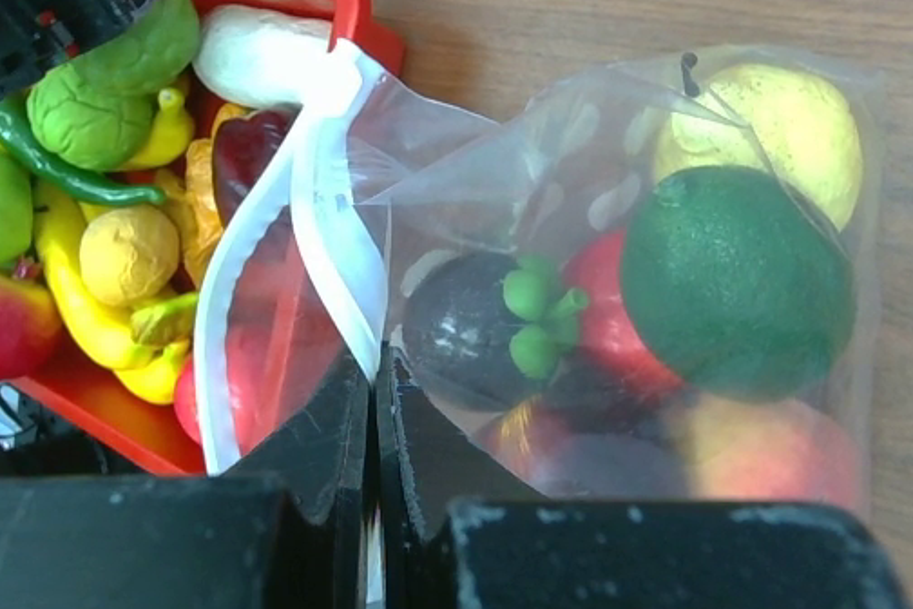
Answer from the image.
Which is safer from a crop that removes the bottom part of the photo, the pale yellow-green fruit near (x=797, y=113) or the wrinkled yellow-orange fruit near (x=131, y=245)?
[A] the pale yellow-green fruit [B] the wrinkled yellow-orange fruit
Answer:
[A] the pale yellow-green fruit
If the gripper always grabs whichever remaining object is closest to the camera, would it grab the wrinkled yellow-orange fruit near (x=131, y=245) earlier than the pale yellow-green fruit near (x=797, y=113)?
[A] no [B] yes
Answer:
[A] no
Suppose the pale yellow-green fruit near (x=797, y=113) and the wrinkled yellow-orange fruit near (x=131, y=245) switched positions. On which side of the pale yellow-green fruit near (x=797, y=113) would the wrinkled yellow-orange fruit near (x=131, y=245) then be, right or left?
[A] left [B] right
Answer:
[B] right
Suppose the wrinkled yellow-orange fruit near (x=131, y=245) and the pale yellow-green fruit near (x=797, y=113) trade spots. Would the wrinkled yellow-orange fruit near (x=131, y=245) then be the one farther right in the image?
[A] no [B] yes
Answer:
[B] yes
